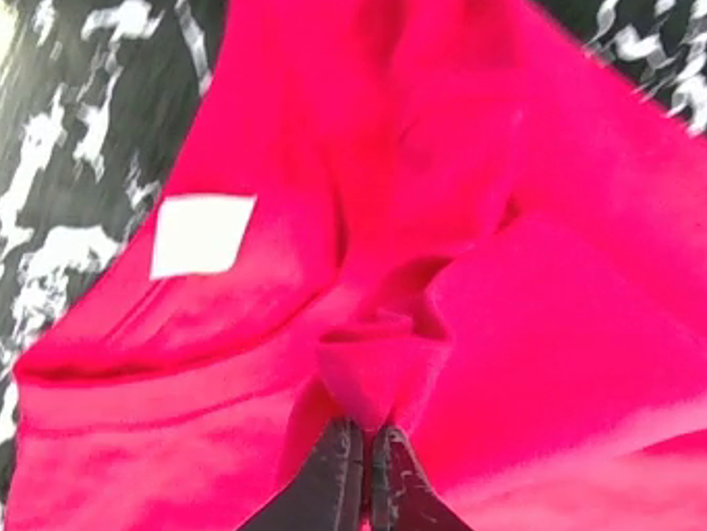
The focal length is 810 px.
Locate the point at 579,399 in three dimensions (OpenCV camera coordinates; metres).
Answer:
(0.088, 0.052, 0.308)

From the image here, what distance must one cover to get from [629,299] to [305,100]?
0.492 feet

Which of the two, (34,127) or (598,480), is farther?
(598,480)

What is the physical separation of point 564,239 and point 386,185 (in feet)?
0.250

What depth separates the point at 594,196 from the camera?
0.312 meters

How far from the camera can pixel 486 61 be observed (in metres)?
0.281

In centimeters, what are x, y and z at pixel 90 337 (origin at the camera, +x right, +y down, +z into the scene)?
(-9.2, 2.5, 28.5)

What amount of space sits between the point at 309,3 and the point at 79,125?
8.5 cm

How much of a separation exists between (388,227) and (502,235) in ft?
0.145

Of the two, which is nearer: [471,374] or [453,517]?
[453,517]

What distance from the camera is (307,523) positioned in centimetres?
9.6

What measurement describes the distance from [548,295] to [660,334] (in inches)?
2.18

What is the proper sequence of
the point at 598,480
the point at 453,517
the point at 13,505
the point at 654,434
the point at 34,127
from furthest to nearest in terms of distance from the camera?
the point at 598,480, the point at 654,434, the point at 13,505, the point at 34,127, the point at 453,517

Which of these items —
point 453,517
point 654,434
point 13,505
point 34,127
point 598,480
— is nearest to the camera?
point 453,517

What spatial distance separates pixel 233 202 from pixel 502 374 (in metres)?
0.118

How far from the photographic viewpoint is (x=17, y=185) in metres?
0.274

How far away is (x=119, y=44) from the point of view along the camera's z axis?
270mm

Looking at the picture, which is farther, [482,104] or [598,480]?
[598,480]

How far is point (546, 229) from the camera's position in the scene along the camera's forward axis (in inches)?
12.14

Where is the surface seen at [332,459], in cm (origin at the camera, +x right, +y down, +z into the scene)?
(-0.3, 3.0, 12.4)

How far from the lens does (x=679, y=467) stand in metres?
0.354

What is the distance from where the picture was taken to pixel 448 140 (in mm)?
283

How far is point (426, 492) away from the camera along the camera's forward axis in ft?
0.376
